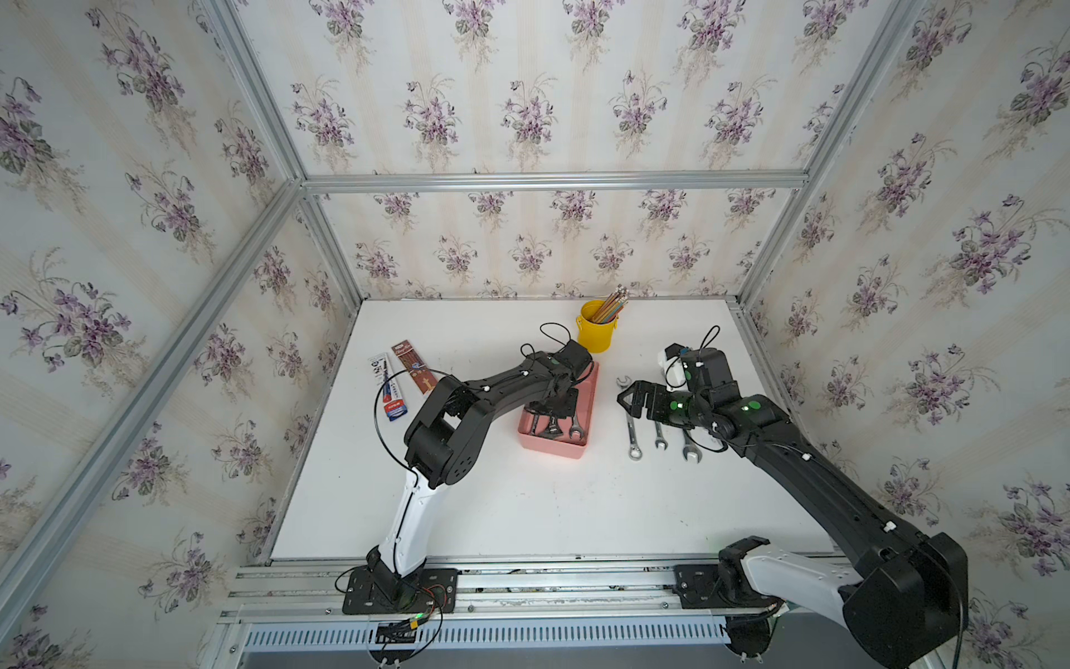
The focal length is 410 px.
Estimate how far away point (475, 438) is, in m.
0.539
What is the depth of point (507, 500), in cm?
86.9
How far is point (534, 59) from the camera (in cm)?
80.8
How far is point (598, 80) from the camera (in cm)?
83.3
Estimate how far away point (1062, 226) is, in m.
0.537
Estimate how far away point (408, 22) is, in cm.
75.3
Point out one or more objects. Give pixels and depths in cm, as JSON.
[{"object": "aluminium mounting rail", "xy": [257, 592], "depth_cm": 75.9}, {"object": "bundle of pencils", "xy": [616, 299], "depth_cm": 101.0}]
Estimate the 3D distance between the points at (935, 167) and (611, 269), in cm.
69.7
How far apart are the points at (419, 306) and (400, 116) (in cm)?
53.4
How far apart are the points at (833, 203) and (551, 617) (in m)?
1.053
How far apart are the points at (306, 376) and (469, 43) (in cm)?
83.2
